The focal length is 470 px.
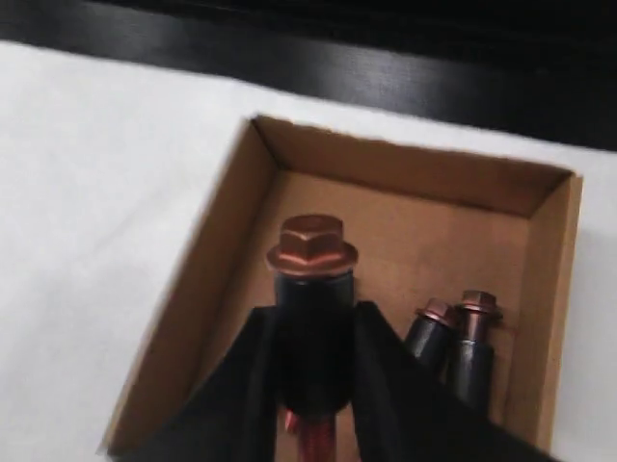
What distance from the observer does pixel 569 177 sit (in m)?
0.186

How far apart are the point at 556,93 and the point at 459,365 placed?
16.2cm

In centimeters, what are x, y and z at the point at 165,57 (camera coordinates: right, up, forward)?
(-9.6, 10.0, 30.9)

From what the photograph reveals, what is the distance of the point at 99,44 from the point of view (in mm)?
319

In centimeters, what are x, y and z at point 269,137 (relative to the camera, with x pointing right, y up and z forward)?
(-2.1, 3.6, 23.1)

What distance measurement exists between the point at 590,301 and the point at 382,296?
0.090 meters

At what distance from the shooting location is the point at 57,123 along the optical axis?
279 millimetres

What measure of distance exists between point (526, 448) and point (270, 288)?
0.170 metres

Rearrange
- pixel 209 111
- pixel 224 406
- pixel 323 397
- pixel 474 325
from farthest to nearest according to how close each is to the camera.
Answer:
pixel 209 111 → pixel 474 325 → pixel 323 397 → pixel 224 406

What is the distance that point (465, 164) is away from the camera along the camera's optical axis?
0.658 ft

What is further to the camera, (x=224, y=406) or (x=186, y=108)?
(x=186, y=108)

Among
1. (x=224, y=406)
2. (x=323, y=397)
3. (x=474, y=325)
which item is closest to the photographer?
(x=224, y=406)

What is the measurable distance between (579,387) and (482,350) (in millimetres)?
42

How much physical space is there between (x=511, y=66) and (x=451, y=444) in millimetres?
256

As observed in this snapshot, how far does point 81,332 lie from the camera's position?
229 millimetres

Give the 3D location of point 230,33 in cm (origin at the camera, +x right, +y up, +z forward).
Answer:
(-5.4, 11.8, 31.5)

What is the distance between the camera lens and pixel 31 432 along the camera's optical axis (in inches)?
8.37

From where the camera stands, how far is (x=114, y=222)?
252 mm

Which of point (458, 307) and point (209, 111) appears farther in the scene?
point (209, 111)

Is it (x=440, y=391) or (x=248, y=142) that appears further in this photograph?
(x=248, y=142)

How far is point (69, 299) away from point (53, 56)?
0.169 meters

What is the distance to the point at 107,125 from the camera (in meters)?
0.275

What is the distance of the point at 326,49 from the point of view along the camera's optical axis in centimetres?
29.8
